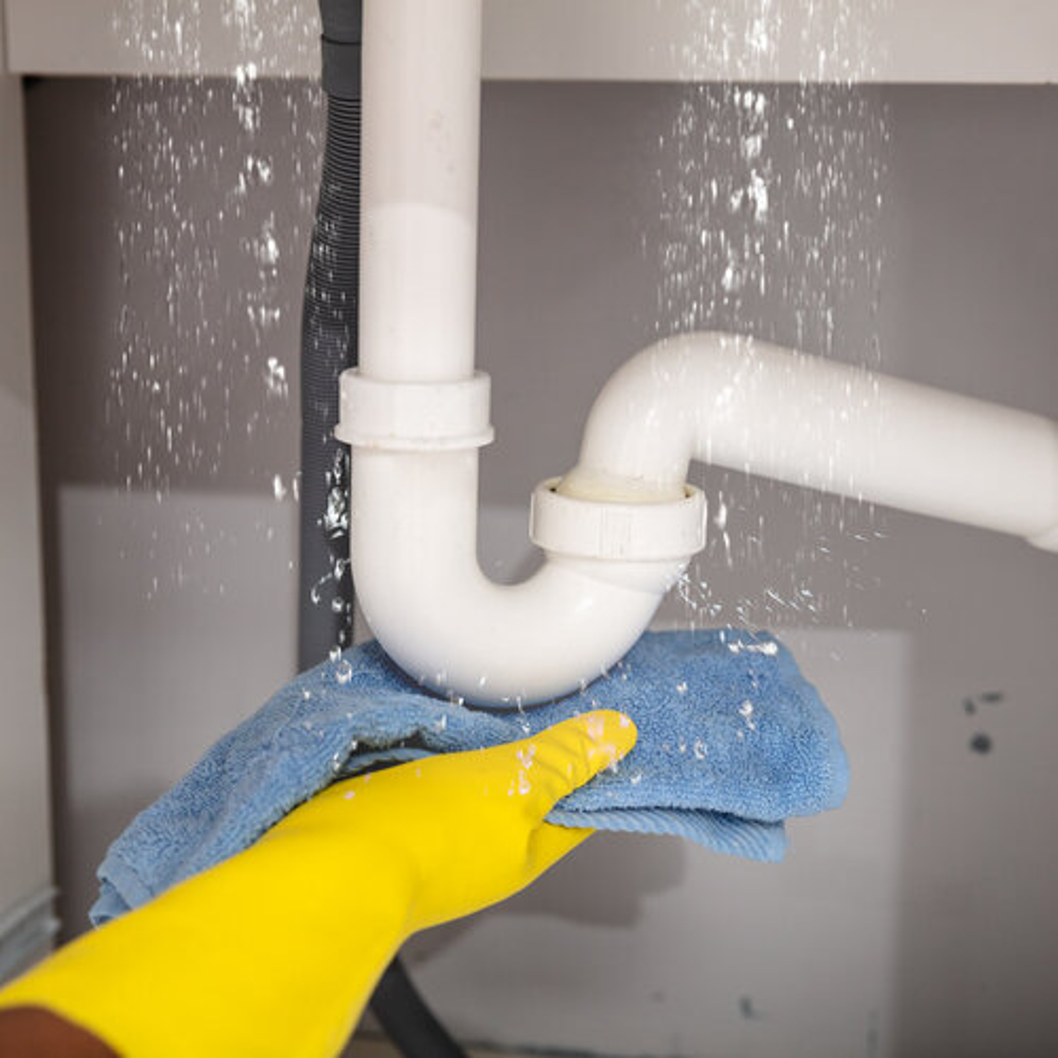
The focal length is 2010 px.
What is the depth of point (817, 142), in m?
0.91
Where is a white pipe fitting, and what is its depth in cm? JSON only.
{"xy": [477, 610], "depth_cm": 72.1}
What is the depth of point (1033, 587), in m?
0.96
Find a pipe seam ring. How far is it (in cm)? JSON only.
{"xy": [616, 525], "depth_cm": 71.7}
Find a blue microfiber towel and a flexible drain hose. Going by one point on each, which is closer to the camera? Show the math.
Blue microfiber towel: pixel (371, 712), depth ≈ 68.3 cm
Flexible drain hose: pixel (324, 390), depth ≈ 79.7 cm
Compare the depths: 68.3 < 79.7
Answer: blue microfiber towel
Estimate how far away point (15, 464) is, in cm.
93.7
